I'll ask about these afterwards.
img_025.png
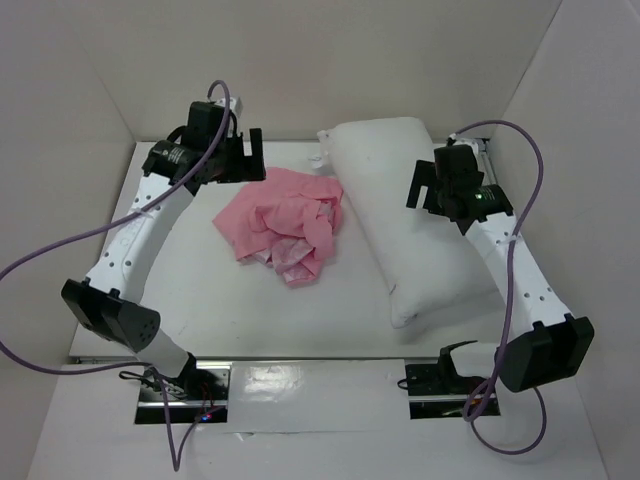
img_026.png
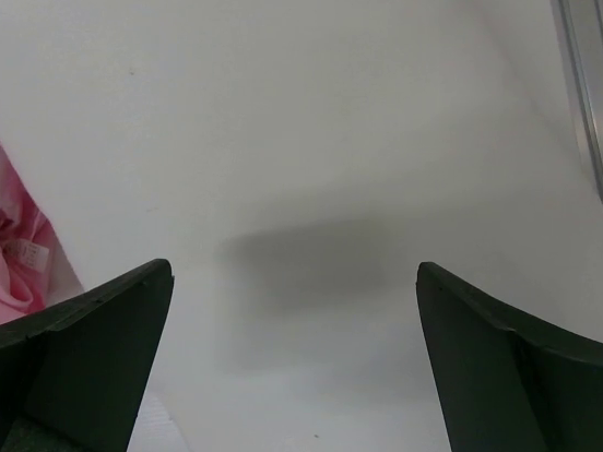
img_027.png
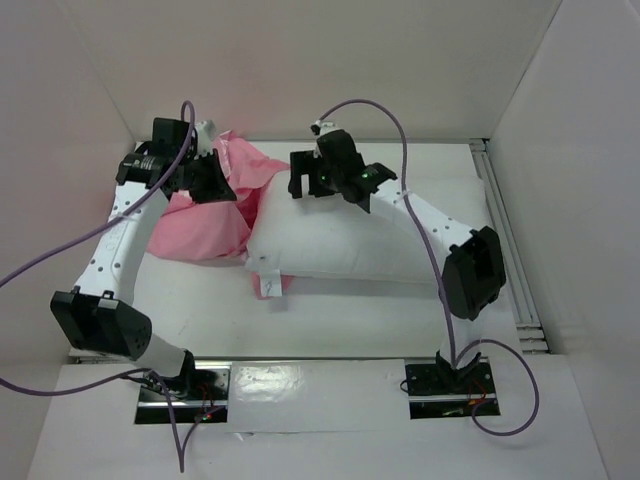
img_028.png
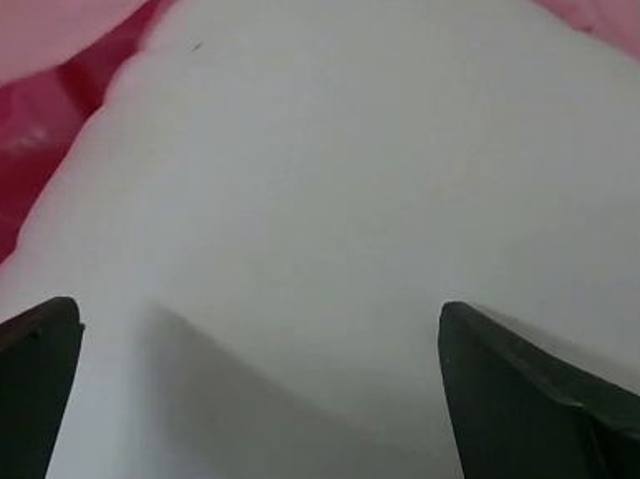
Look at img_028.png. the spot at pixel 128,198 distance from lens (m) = 0.176
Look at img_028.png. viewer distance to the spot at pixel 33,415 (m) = 0.122
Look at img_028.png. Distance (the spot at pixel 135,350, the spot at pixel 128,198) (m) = 0.042
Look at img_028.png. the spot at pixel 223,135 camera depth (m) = 0.178
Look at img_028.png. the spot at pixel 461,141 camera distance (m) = 0.170
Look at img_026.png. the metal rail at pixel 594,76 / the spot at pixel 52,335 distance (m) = 0.439
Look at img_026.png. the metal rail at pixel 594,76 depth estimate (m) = 0.362
